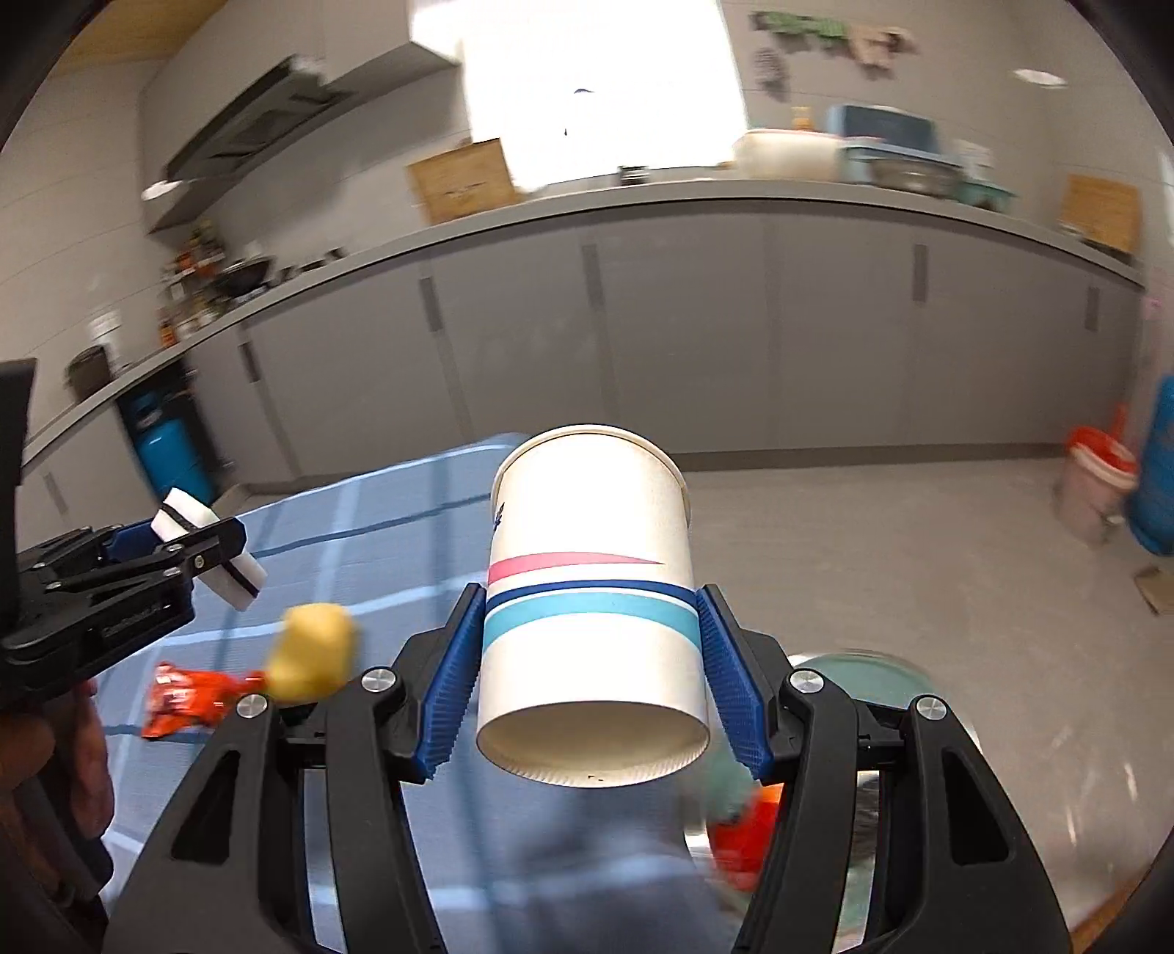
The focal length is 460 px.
object width the paper cup @ (593, 680) - 50 millimetres
distance the paper cup @ (593, 680) to the yellow sponge @ (312, 657) - 227 millimetres
depth of the paper cup @ (593, 680) - 82 millimetres
